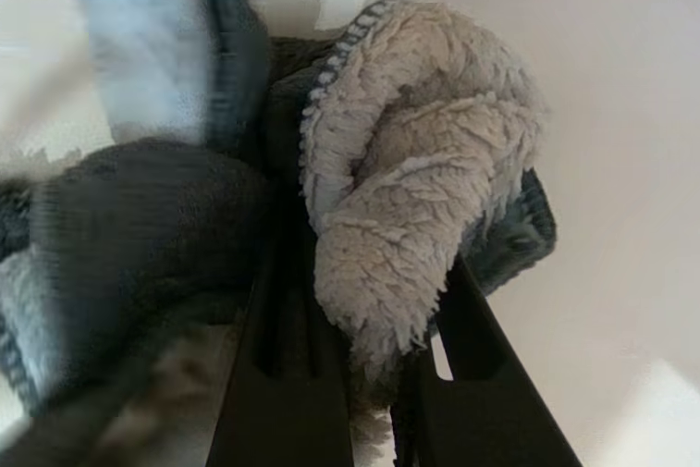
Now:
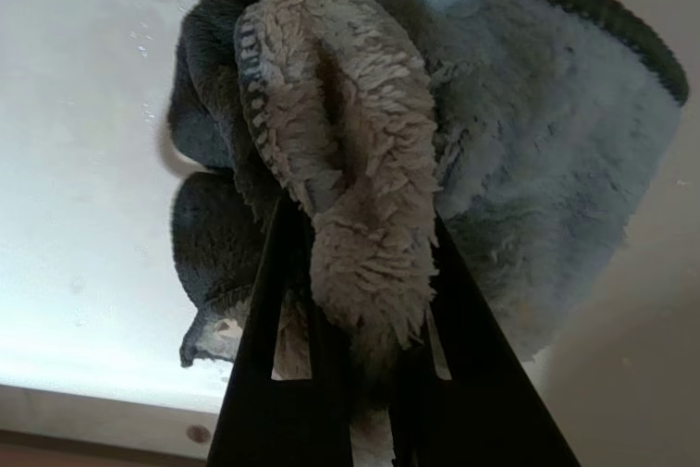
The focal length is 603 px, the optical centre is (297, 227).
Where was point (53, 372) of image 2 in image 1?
out of view
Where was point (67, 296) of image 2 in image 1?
out of view
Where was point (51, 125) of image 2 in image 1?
out of view
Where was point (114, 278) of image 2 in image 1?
out of view
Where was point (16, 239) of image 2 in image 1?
out of view
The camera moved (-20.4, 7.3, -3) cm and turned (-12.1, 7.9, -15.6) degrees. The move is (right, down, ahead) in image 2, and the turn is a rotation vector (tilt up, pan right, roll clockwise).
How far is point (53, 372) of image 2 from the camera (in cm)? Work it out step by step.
Same point in image 1: out of view, so can't triangulate
Depth by eye: about 25.6 cm
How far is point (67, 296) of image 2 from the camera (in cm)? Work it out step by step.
Same point in image 1: out of view, so can't triangulate
Depth by eye: about 23.9 cm
